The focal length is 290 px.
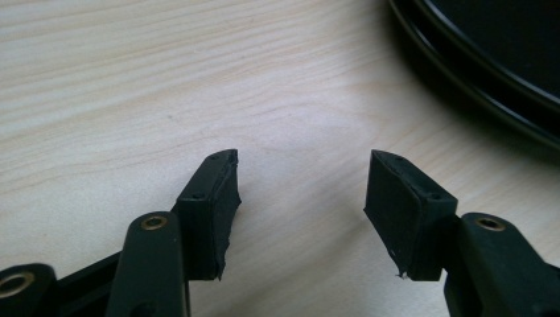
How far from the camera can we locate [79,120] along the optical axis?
0.122 meters

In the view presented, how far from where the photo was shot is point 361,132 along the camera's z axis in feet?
0.434

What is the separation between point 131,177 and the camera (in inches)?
4.47

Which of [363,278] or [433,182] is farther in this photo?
[363,278]

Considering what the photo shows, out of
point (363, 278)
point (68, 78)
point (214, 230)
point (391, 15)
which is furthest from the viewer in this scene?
point (391, 15)

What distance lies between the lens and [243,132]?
12.7cm

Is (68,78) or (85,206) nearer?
(85,206)

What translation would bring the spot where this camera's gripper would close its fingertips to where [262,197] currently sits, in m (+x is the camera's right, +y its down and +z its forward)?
(-0.017, 0.008, 0.002)

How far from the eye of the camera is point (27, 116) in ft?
0.394

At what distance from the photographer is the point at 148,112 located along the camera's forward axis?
126 millimetres

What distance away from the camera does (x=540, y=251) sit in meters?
0.116

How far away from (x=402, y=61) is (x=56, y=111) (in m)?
0.169

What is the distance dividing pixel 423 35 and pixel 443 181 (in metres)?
0.065

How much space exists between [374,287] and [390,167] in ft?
0.163

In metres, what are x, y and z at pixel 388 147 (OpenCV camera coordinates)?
(0.050, -0.005, 0.131)

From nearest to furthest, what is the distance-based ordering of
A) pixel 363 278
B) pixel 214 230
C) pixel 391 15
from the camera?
pixel 214 230, pixel 363 278, pixel 391 15

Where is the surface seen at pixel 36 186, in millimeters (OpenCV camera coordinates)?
(-93, 11, 108)

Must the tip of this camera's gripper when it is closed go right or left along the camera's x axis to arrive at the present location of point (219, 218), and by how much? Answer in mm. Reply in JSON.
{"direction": "left", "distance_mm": 25}

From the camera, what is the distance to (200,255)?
0.232ft

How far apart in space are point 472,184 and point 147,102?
15.0 centimetres

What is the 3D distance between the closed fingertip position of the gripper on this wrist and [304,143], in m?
0.020

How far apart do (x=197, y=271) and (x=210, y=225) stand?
1.4cm

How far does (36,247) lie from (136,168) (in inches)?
1.64

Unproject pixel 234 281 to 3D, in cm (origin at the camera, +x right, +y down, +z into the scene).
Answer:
(-1.6, 4.4, 10.1)

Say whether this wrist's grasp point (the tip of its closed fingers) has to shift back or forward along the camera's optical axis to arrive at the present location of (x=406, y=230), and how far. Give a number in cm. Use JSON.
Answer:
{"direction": "back", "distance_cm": 3.9}

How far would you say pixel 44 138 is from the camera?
0.117 m

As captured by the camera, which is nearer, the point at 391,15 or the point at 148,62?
the point at 148,62
